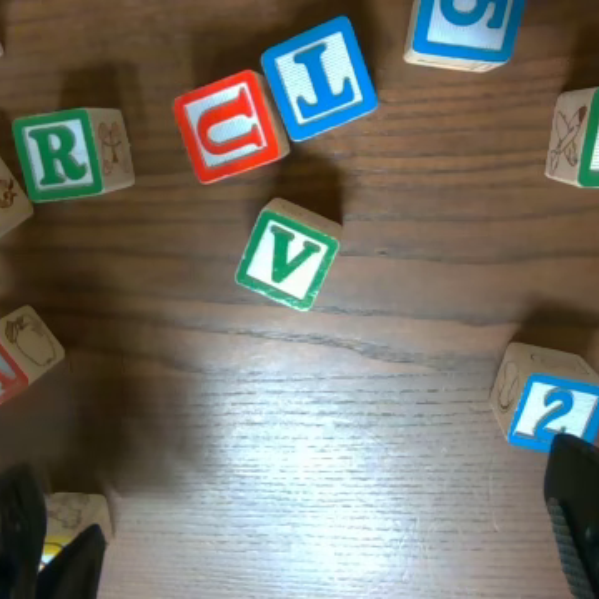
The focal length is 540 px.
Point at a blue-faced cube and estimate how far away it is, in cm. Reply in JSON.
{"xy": [549, 398], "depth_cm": 19.3}
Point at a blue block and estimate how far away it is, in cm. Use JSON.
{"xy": [465, 30], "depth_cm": 16.1}
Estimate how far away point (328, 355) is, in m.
0.233
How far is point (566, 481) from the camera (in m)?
0.086
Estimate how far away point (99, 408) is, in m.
0.257
